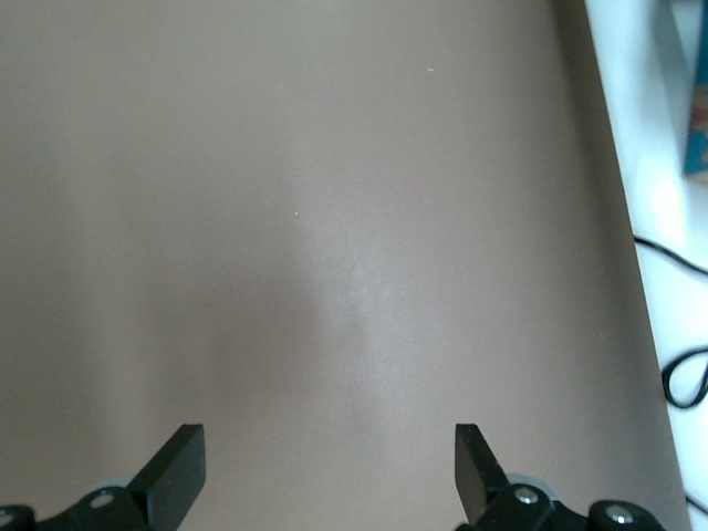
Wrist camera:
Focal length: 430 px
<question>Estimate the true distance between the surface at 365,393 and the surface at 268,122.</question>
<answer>I get 9.0 inches.</answer>
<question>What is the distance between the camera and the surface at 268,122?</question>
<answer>The depth is 13.5 inches.</answer>
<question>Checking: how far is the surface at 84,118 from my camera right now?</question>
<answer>Looks like 13.0 inches.</answer>
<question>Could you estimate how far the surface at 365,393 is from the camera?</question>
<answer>The camera is 13.3 inches from the surface at 365,393.</answer>
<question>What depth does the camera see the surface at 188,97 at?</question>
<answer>That's 13.3 inches.</answer>
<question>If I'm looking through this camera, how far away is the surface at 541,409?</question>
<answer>Roughly 13.7 inches from the viewpoint.</answer>
